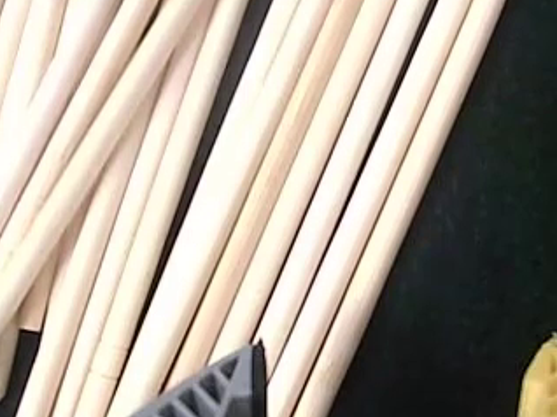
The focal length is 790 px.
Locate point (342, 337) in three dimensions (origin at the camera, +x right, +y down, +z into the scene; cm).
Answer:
(1.2, 2.3, 14.4)

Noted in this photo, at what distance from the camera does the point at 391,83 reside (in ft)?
0.499

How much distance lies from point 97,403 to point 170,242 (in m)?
0.035

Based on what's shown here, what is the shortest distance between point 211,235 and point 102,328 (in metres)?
0.031

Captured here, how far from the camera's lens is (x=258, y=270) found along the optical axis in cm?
15.2

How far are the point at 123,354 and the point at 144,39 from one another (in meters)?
0.064

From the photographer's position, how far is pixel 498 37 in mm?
150

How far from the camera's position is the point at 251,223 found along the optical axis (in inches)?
6.05

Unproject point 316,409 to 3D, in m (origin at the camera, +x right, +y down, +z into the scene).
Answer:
(0.007, 0.036, 0.143)

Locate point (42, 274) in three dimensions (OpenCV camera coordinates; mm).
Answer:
(-49, 14, 165)

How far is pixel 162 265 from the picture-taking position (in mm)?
160

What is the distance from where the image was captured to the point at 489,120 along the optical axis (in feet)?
0.484

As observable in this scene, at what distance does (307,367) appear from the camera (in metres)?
0.146

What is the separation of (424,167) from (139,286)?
0.199 ft

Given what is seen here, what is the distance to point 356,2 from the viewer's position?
0.156m

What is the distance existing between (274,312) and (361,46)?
54 mm

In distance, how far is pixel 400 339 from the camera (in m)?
0.144

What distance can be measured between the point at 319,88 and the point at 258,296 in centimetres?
4.2
